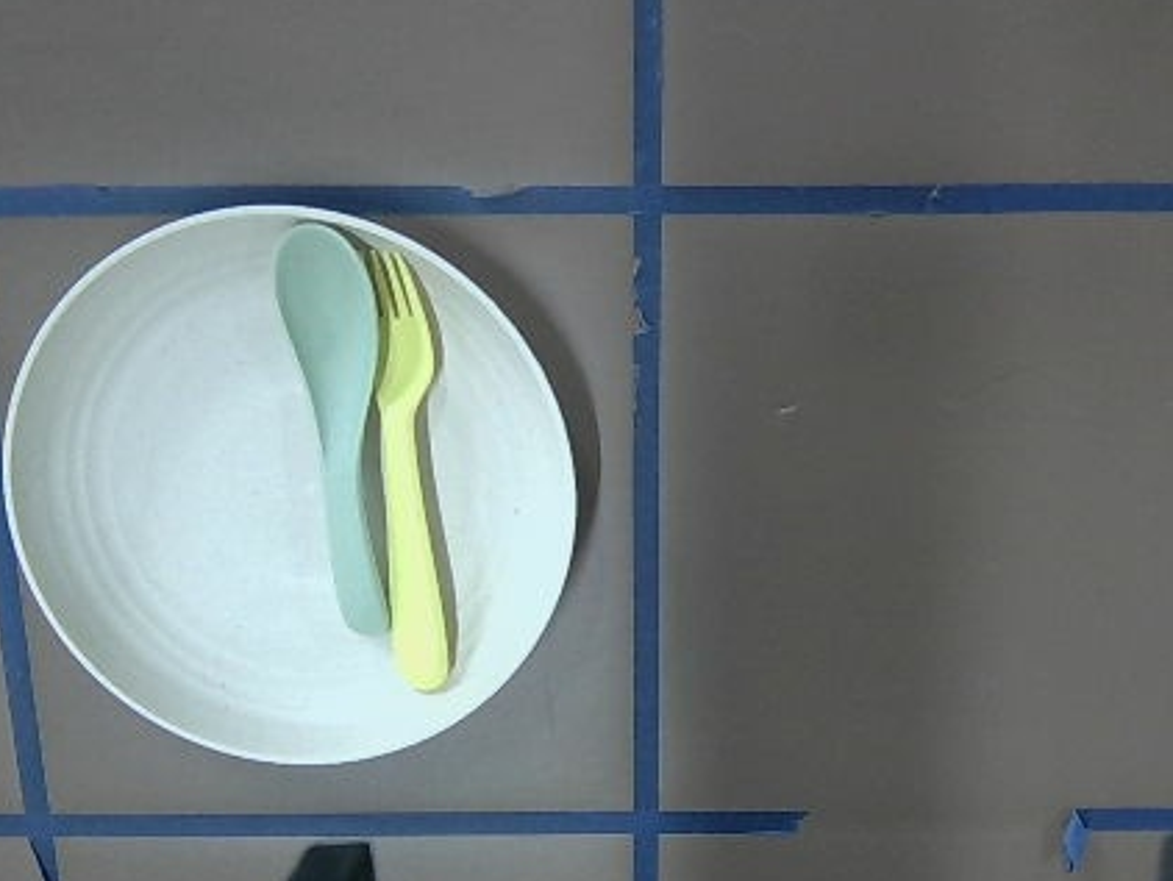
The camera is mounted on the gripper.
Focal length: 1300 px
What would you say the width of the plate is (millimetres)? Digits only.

197

